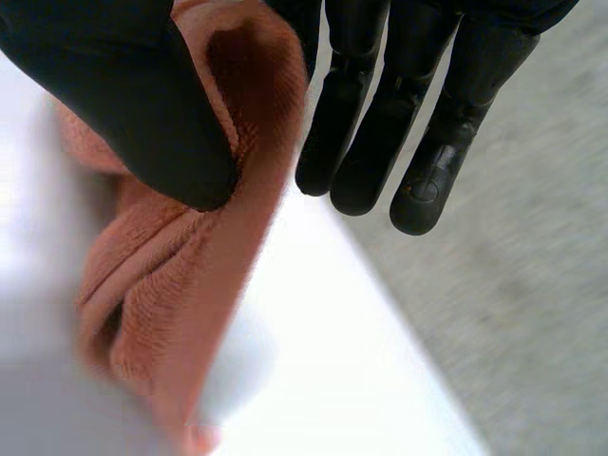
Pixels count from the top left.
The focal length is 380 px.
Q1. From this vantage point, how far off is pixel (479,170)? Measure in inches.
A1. About 22.1 inches

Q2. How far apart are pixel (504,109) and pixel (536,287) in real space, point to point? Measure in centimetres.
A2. About 26.2 centimetres

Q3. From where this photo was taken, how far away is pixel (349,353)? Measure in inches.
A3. About 13.8 inches

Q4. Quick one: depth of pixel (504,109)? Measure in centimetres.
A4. About 55.2 centimetres

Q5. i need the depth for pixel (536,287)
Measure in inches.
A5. About 20.4 inches

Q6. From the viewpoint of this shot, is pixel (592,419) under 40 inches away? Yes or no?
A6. Yes

